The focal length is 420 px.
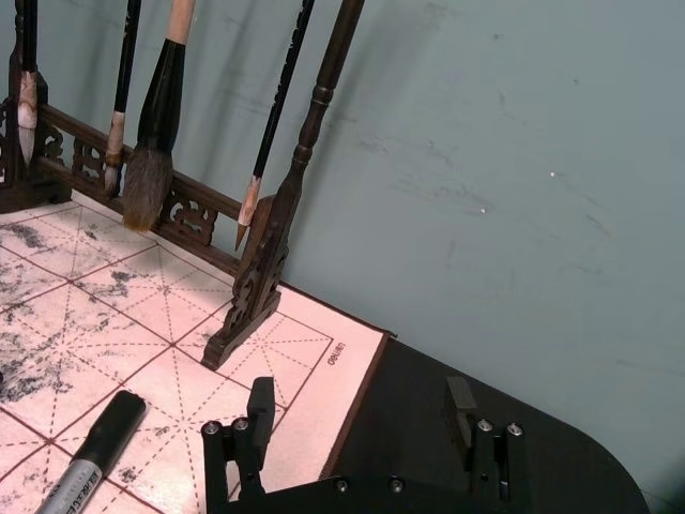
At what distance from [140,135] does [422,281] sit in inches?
10.72

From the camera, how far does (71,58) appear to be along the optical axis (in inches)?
17.33

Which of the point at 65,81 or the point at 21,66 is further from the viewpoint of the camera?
the point at 65,81

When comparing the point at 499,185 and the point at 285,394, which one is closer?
the point at 285,394

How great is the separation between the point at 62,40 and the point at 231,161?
223 millimetres

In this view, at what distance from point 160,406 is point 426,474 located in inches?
7.26

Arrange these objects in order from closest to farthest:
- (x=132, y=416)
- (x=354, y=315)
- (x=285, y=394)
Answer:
1. (x=132, y=416)
2. (x=285, y=394)
3. (x=354, y=315)

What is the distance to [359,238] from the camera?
1.364ft

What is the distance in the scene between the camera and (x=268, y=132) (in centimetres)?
27.4

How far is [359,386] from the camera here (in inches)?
13.53

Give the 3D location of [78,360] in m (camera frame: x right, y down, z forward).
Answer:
(-0.172, 0.068, 0.275)

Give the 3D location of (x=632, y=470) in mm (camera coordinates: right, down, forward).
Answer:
(292, 213, 418)

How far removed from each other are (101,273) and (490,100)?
0.355 meters

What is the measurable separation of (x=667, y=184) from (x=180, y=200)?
38.4 cm

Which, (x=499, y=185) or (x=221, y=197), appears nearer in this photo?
(x=221, y=197)

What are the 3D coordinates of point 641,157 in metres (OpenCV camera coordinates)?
(0.237, -0.078, 0.328)

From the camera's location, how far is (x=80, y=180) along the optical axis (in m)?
0.356

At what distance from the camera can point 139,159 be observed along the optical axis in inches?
11.62

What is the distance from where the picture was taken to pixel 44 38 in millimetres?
442

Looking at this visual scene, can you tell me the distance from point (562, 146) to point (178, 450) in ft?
1.169

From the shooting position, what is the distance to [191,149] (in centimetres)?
43.5

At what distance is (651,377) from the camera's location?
0.383 metres

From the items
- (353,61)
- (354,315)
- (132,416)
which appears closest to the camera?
(132,416)
